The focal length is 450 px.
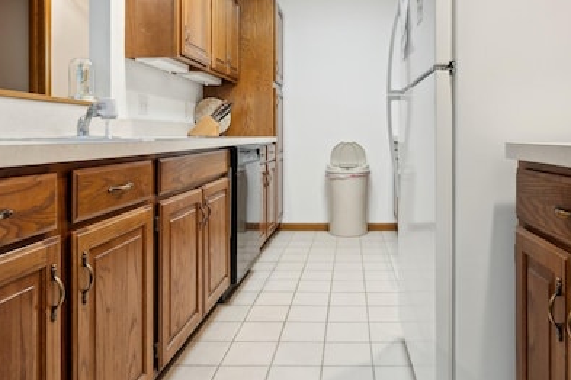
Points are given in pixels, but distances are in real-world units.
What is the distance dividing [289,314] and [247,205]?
760 millimetres

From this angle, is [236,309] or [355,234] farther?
[355,234]

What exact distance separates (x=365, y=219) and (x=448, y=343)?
3.07 metres

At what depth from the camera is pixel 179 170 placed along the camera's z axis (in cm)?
177

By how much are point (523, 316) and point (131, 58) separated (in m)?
2.48

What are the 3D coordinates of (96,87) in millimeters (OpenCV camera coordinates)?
(-979, -548, 2504)

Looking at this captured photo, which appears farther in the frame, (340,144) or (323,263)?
(340,144)

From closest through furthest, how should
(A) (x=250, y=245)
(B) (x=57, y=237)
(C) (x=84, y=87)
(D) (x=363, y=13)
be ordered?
(B) (x=57, y=237)
(C) (x=84, y=87)
(A) (x=250, y=245)
(D) (x=363, y=13)

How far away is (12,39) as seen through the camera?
2.42 metres

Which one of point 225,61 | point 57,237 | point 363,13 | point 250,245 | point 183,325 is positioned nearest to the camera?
point 57,237

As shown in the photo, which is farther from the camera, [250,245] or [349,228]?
[349,228]

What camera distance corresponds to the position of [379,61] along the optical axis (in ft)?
13.9

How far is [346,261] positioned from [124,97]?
6.07 feet

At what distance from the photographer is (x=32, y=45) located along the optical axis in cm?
255

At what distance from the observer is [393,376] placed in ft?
5.67

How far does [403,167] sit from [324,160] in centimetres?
272

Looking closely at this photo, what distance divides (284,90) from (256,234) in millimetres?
1818

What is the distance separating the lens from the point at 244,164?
2776 mm

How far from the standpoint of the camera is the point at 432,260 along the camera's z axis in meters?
1.21

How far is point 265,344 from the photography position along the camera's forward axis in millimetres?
2068

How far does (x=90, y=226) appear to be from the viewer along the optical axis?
1.18m

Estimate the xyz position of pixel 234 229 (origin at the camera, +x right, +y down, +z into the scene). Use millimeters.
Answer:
(-271, 219, 2621)

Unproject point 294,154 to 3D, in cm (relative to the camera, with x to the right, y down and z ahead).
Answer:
(10, -36, 450)
